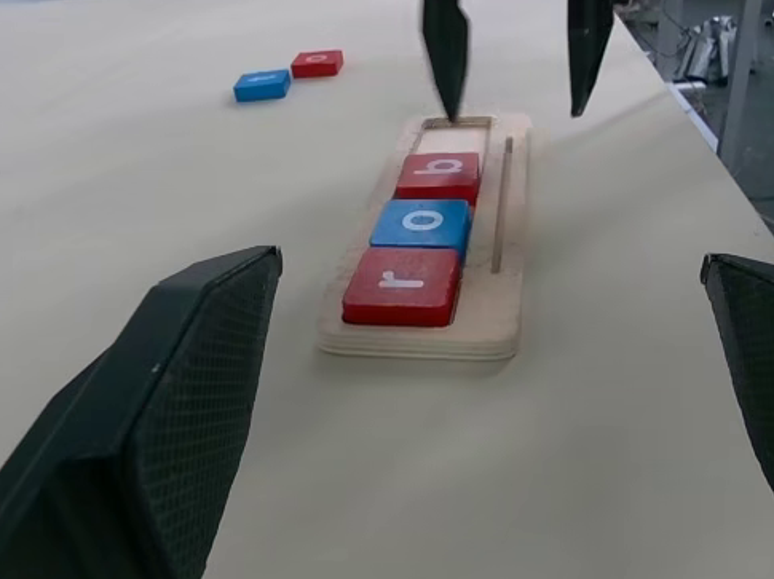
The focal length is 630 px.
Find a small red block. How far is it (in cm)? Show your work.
Location: (401, 286)
Endpoints: (348, 285), (457, 288)
Apparent span = √((457 − 348)² + (288 − 285)²) = 109 px
Physical span ≈ 3.2 cm
Distance = focal length × physical span ÷ apparent span = 630 × 3.2 ÷ 109 = 18.5 cm
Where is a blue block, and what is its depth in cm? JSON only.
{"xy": [410, 222], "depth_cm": 21.2}
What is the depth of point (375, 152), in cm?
28.8
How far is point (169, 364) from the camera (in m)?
0.064
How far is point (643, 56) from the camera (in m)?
0.379
